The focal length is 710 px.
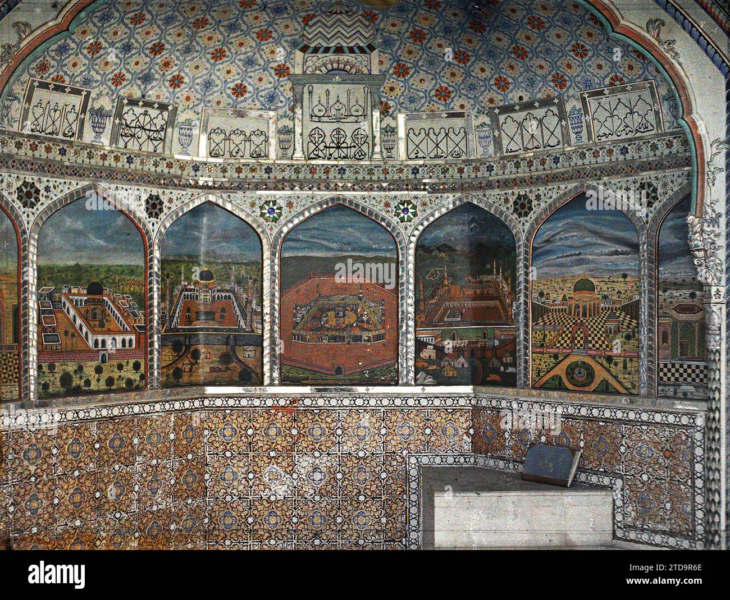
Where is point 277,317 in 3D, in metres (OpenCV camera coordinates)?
(-0.97, 0.19, 7.92)

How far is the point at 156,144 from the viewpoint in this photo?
7520 mm

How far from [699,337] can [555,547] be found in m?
2.31

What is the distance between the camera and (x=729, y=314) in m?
5.71

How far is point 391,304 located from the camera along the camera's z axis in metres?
8.02

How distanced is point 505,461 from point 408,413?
3.75 ft

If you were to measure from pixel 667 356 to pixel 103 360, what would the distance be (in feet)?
17.8

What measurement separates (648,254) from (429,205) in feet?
7.82

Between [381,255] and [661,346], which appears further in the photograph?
[381,255]

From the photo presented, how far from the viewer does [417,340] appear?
799 cm

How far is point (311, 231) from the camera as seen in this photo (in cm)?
795

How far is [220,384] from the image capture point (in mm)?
7801

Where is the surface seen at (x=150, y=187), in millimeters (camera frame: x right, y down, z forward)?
(-2246, -1183, 7492)

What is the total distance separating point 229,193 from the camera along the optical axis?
784 centimetres

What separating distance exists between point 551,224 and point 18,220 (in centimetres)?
518

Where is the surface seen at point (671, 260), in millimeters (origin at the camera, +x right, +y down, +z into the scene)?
(2838, -363, 6609)

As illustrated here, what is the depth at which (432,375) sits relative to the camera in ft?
26.1

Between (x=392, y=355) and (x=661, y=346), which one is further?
(x=392, y=355)

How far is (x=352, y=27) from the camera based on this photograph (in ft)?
24.2

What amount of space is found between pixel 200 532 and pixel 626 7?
649 cm
